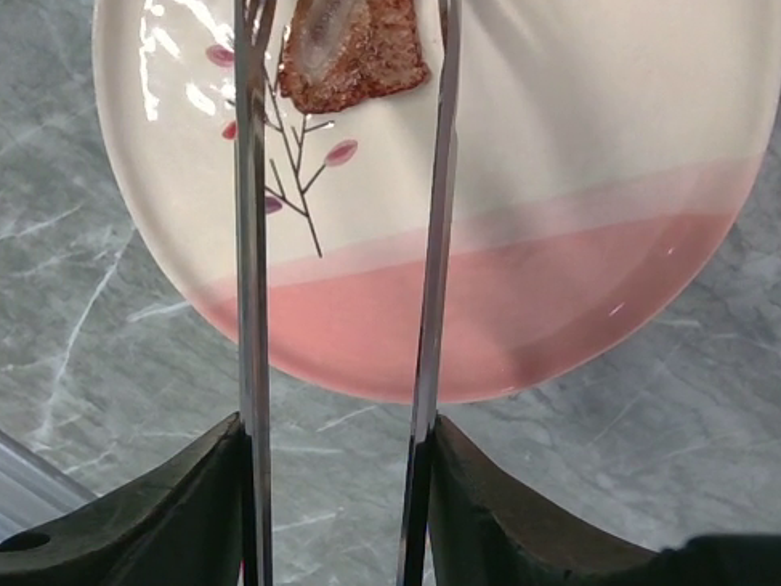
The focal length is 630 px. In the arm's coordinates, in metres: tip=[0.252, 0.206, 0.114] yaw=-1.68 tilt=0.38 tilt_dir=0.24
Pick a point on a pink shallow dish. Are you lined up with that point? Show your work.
Pink shallow dish: at (613, 135)
Going straight down, the gripper lands at: (383, 271)
Offset right in the picture ≈ 0.072 m
Offset up in the picture ≈ 0.050 m
Picture right, in the arm's axes = (cos(yaw), sin(yaw)) = (cos(-1.68), sin(-1.68)) = (-0.109, -0.994)
Picture up, in the arm's axes = (-sin(yaw), cos(yaw)) = (0.994, -0.109)
Move = offset right × picture right + offset up × picture up = 0.072 × (-0.109, -0.994) + 0.050 × (0.994, -0.109) = (0.042, -0.077) m
Target = tip + move = (0.252, 0.206) + (0.042, -0.077) = (0.294, 0.129) m
Distance to move = √(0.042² + (-0.077)²) = 0.088 m
Lined up (within 0.02 m)? 0.088 ≥ 0.02, so no
